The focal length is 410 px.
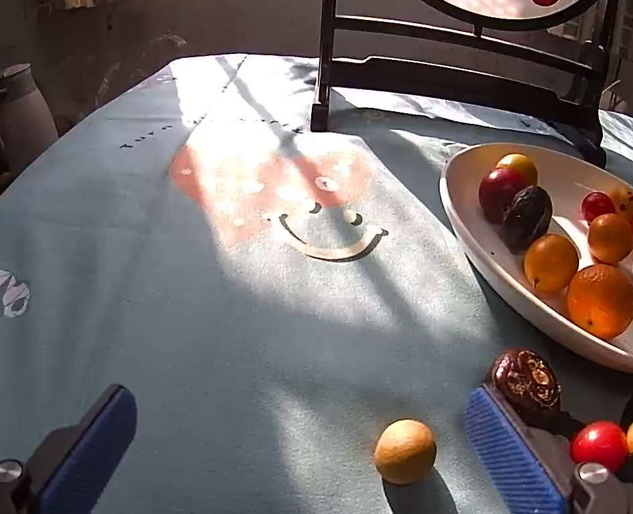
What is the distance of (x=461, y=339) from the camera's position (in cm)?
21.2

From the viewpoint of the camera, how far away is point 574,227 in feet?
0.98

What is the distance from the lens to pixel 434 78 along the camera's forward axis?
433 millimetres

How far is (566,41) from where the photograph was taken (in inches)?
33.76

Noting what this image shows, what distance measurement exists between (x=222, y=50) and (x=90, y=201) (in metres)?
0.88

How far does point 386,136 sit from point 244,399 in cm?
28.7

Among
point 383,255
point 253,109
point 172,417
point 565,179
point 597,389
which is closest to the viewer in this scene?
point 172,417

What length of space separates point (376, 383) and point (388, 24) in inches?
15.06

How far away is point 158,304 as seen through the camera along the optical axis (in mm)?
208

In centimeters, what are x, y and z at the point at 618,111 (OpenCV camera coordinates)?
(93.0, -45.2, 94.5)

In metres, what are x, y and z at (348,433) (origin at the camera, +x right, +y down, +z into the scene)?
(0.015, 0.077, 0.167)

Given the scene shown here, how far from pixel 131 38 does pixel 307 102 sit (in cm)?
82.6

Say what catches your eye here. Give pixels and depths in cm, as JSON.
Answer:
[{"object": "pale yellow fruit", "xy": [404, 452], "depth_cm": 14.4}, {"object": "dark wooden stand", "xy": [460, 74], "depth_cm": 42.9}, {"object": "plate", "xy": [473, 241], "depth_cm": 21.9}, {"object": "white jug", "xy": [26, 108], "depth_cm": 66.1}]

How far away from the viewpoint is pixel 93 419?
0.275 feet

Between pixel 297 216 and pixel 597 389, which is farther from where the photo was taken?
pixel 297 216

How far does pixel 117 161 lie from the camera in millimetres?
305

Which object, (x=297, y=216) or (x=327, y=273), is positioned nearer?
(x=327, y=273)

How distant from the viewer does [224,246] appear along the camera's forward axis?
24.6cm
